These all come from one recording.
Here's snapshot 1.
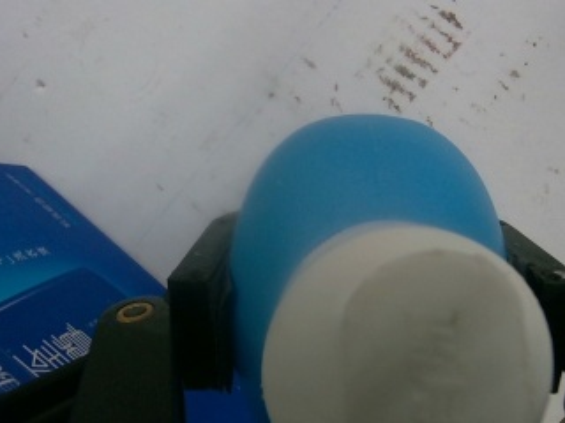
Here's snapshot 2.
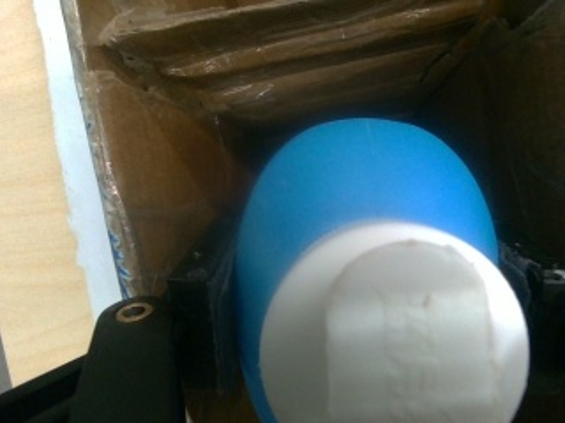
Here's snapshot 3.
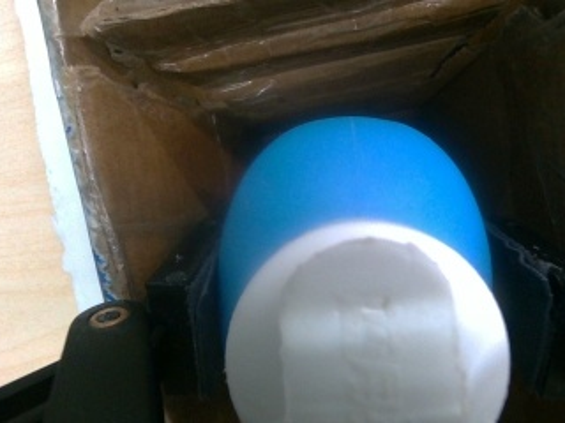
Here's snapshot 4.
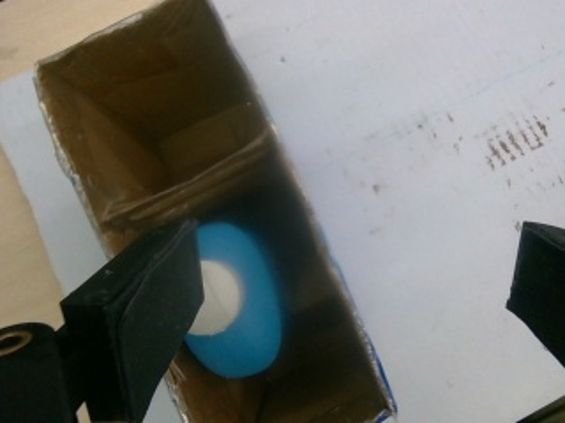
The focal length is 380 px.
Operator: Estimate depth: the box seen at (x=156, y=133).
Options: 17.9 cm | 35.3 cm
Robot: 35.3 cm
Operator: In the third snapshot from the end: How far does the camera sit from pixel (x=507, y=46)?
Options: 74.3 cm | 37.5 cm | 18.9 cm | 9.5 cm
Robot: 9.5 cm
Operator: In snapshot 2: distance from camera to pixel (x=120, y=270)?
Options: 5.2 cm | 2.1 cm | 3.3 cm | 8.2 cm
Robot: 8.2 cm
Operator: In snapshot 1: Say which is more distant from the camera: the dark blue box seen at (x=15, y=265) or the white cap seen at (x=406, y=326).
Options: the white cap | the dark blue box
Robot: the dark blue box
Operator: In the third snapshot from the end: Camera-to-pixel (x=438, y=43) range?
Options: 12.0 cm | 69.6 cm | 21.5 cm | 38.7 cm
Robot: 12.0 cm
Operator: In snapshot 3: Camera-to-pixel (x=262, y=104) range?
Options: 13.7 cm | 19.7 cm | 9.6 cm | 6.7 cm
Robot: 13.7 cm
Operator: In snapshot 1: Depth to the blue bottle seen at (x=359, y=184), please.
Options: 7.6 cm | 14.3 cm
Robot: 7.6 cm
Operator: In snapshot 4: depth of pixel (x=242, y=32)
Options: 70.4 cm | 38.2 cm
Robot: 38.2 cm
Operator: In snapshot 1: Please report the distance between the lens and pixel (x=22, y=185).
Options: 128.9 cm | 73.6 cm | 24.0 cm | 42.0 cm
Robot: 24.0 cm
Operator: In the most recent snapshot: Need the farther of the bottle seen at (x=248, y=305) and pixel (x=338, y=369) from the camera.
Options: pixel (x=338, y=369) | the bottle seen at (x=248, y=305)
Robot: pixel (x=338, y=369)
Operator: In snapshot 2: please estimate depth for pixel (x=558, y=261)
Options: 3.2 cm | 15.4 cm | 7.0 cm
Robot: 7.0 cm
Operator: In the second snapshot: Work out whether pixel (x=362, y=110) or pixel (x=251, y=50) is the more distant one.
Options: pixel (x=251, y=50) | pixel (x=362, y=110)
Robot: pixel (x=362, y=110)
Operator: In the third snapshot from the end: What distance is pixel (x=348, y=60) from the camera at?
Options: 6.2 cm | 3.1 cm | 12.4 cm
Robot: 12.4 cm
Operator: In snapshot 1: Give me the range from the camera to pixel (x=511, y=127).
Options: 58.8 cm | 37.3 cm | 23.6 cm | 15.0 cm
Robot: 23.6 cm
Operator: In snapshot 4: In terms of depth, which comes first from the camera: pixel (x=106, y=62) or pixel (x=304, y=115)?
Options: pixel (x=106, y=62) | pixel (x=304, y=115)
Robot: pixel (x=106, y=62)
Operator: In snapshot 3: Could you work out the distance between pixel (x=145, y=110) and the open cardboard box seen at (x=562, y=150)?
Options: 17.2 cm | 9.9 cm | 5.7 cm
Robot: 9.9 cm
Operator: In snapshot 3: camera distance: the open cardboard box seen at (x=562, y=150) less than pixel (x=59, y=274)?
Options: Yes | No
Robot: Yes
